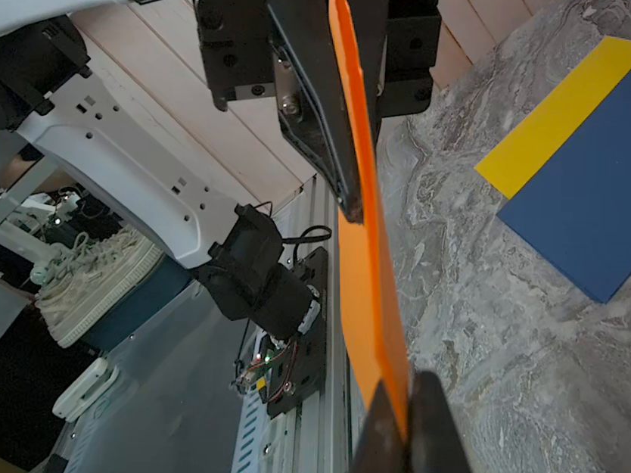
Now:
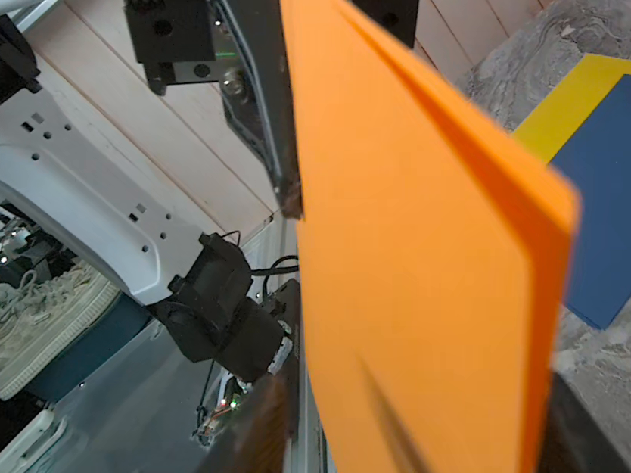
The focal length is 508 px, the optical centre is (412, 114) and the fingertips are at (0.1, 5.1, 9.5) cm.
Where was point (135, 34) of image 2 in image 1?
[207, 64]
